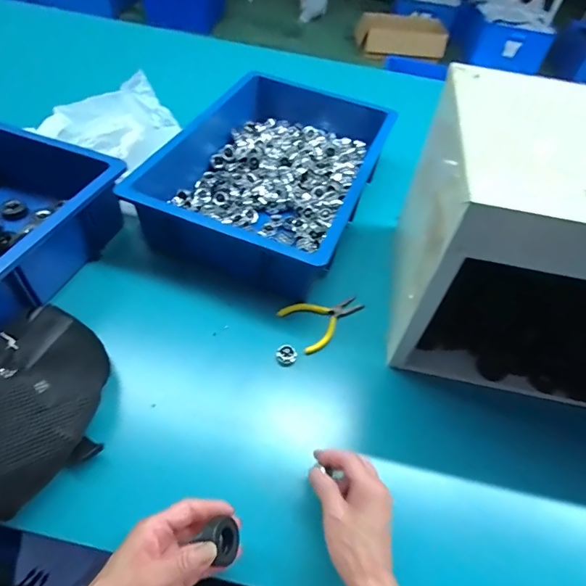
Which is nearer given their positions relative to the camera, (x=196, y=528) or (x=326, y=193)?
(x=196, y=528)

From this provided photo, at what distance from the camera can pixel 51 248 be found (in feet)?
1.703

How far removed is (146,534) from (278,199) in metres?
0.533

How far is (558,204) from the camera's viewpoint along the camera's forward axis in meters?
0.344

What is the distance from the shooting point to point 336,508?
1.247 ft

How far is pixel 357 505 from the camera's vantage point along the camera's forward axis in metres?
0.370

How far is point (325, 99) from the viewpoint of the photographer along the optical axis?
829mm

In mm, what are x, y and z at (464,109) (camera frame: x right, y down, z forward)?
(186, -199, 441)

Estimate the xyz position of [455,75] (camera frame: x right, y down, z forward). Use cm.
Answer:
(19.8, -26.5, 49.4)

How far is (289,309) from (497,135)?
1.093 feet

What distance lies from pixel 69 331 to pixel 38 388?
8.5cm

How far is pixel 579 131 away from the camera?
0.463m

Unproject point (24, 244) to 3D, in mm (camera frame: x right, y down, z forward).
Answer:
(-315, -57, 476)

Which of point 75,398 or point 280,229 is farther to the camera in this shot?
point 280,229

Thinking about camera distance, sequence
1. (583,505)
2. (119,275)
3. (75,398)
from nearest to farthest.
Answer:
(75,398) < (583,505) < (119,275)

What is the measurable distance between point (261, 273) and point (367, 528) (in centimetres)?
34.2

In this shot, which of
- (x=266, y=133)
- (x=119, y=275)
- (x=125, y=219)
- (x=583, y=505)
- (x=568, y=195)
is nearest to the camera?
(x=568, y=195)

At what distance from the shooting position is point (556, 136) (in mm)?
444

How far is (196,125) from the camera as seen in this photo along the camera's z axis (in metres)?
0.679

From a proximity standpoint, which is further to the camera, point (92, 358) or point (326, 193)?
point (326, 193)

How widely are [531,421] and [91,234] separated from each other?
66.1cm

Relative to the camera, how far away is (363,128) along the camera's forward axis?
821 millimetres

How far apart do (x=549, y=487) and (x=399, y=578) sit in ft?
0.756
